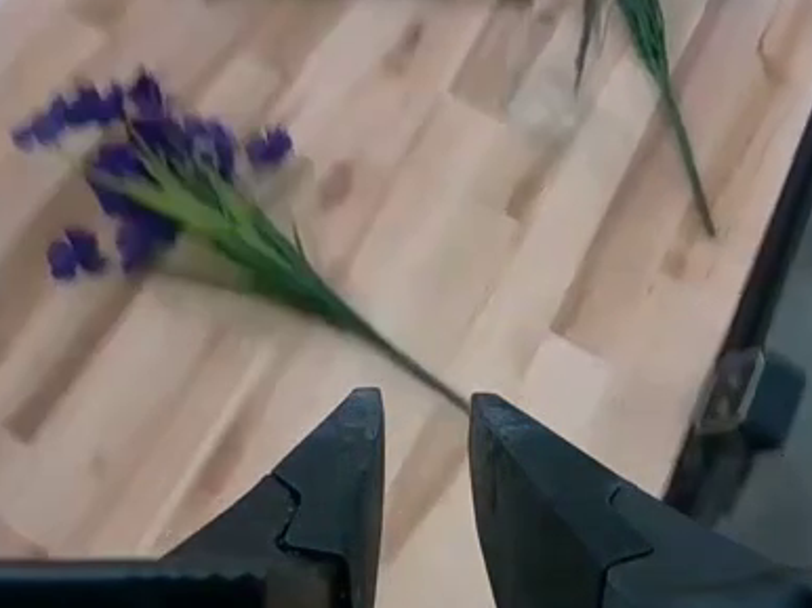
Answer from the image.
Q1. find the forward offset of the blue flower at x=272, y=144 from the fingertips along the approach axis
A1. 13.5 inches

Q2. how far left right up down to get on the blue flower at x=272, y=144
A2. left by 2.9 inches and up by 0.2 inches

